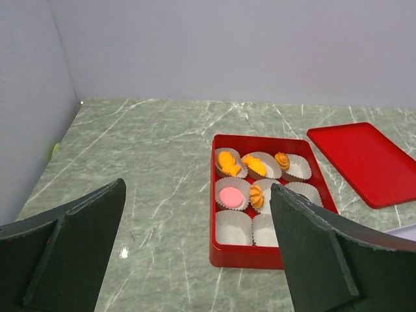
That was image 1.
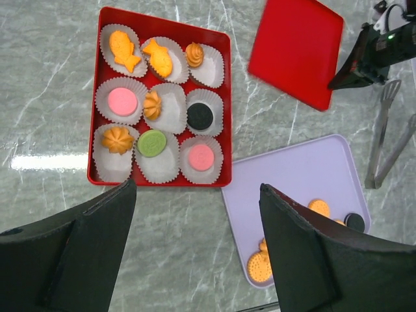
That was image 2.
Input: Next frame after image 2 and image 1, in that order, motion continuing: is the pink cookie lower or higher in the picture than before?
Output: lower
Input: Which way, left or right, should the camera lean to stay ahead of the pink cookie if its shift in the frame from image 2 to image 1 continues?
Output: right
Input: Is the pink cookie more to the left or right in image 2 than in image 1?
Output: left
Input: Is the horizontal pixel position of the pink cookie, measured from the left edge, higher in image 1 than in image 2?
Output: yes
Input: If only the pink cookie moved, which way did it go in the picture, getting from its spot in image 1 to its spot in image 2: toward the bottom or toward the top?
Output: toward the top
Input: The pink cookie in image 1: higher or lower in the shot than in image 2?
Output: lower
